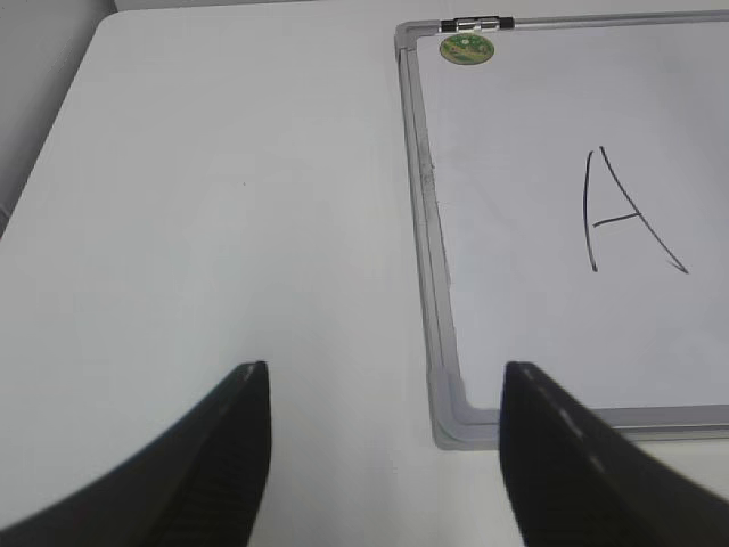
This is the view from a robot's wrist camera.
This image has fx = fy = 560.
With the spot at [115, 474] as zero, what's the depth of the spot at [83, 150]?
Answer: 0.425 meters
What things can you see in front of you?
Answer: A whiteboard with a grey frame, a marker, a green oval sticker, a white table and gripper fingers.
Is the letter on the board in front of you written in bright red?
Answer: No, it's written in black.
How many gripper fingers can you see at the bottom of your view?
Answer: Two
